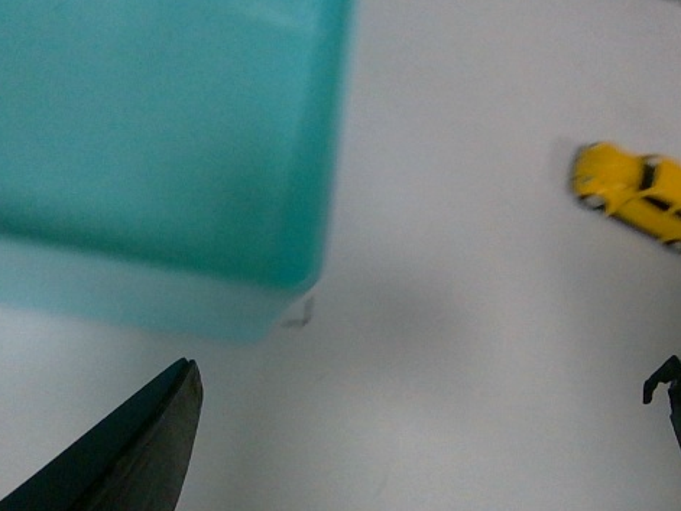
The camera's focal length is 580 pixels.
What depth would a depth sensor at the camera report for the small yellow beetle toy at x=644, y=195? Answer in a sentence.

The small yellow beetle toy at x=644, y=195 sits about 36.2cm away.

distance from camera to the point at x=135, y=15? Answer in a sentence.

I'd estimate 36.1cm.

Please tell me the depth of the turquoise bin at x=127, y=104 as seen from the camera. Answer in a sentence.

I'd estimate 33.4cm.

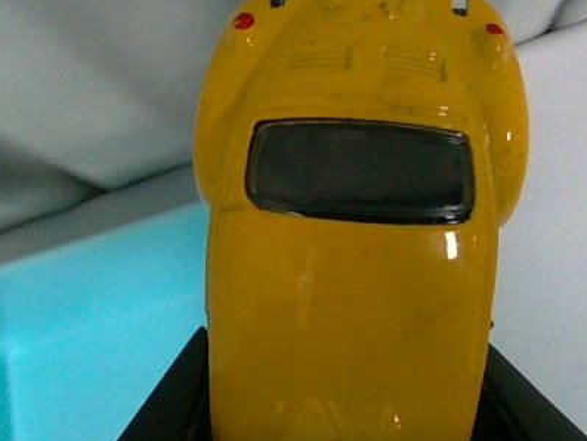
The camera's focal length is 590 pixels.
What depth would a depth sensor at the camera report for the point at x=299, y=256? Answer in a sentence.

The point at x=299, y=256 sits about 7.0cm away.

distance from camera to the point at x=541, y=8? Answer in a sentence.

I'd estimate 26.5cm.

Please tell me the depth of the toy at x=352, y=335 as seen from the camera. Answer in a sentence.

I'd estimate 7.0cm.

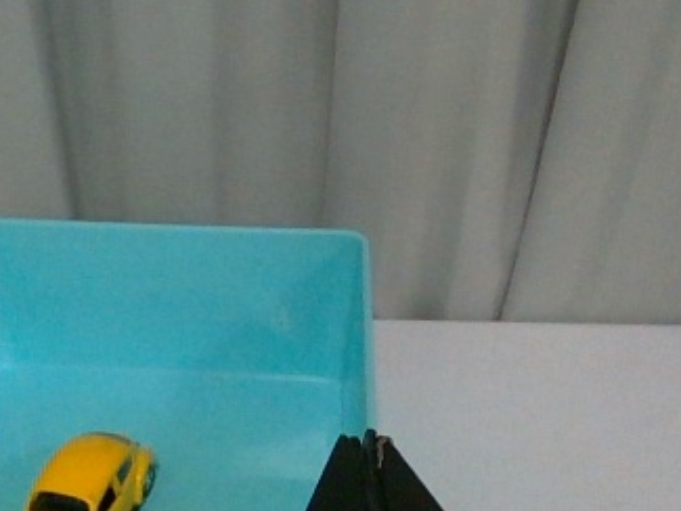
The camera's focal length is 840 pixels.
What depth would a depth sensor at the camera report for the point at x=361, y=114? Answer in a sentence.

The point at x=361, y=114 sits about 49.2cm away.

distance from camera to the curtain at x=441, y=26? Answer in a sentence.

I'd estimate 46.3cm.

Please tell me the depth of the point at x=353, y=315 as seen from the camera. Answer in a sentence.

I'd estimate 47.1cm.

